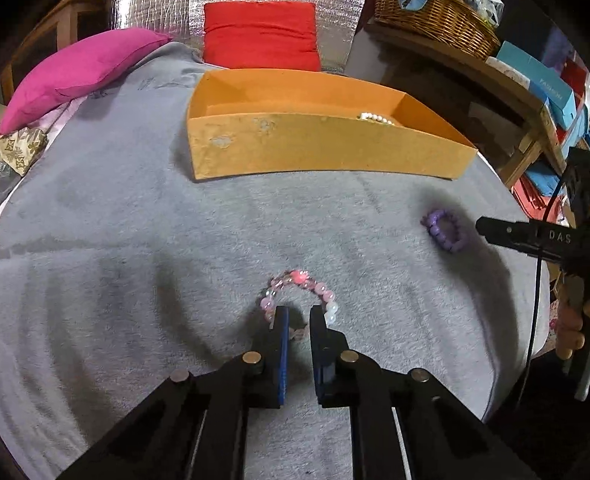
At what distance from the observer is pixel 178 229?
0.532ft

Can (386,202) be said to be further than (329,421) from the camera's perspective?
Yes

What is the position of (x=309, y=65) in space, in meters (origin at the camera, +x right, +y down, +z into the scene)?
(0.049, -0.589, 0.616)

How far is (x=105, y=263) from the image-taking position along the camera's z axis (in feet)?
0.433

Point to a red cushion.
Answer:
(260, 35)

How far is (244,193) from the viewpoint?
0.194m

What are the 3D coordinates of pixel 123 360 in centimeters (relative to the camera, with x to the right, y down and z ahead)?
(-10.6, 7.2, 9.8)

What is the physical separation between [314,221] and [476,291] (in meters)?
0.171

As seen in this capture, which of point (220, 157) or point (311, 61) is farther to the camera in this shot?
point (311, 61)

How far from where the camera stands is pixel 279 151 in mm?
194

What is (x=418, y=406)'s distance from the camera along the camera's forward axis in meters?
0.050

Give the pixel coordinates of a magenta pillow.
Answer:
(77, 73)

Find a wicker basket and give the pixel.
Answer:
[434,20]

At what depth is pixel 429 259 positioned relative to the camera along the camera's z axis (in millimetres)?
178

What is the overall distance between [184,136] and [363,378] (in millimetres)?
297

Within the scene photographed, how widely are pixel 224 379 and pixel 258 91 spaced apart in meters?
0.368

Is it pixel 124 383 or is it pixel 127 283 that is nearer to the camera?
pixel 124 383

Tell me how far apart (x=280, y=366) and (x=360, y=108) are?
426mm

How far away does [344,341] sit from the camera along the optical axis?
9.1 cm

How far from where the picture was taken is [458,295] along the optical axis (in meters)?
0.162
